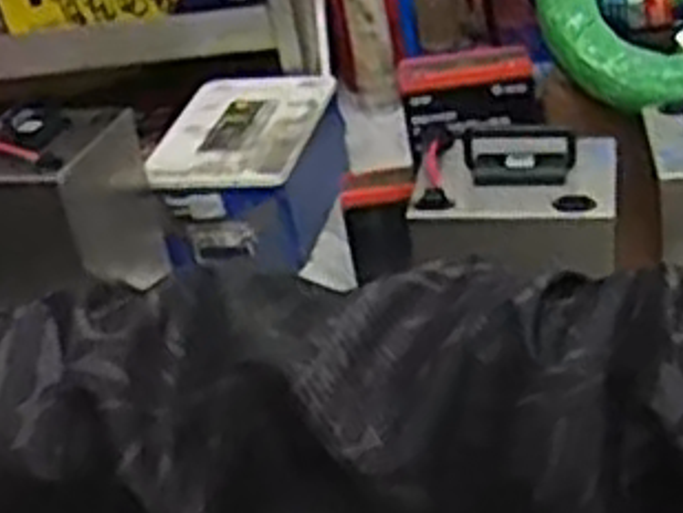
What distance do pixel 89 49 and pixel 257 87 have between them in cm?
30.6

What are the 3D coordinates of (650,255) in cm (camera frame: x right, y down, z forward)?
(34.1, -0.2, 133.2)

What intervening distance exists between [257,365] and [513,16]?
6.087 ft

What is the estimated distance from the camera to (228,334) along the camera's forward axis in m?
0.348

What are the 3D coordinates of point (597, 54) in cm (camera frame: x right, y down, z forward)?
(30.3, -24.0, 144.8)

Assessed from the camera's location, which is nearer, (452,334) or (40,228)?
(452,334)

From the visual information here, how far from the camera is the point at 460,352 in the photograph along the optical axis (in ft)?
1.116

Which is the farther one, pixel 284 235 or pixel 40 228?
pixel 284 235

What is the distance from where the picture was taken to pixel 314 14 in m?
2.154

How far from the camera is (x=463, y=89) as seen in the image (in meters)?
1.572

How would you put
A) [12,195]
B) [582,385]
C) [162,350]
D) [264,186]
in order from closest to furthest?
[582,385] < [162,350] < [12,195] < [264,186]

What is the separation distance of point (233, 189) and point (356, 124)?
45.0 centimetres

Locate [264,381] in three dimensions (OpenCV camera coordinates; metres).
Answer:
(-0.021, 0.034, 0.339)

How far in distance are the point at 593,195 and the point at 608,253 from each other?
0.069m

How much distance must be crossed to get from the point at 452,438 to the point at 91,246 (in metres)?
1.263

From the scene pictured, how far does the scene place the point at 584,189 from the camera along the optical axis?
126.2cm

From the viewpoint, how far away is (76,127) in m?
1.645

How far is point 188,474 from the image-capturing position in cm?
34.1

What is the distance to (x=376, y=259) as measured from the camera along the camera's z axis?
1694 millimetres

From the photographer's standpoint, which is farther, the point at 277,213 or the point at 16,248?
the point at 277,213

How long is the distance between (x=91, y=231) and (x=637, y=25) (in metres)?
0.718

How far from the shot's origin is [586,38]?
145.1cm

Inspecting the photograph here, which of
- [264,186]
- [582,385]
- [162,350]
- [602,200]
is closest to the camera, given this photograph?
[582,385]
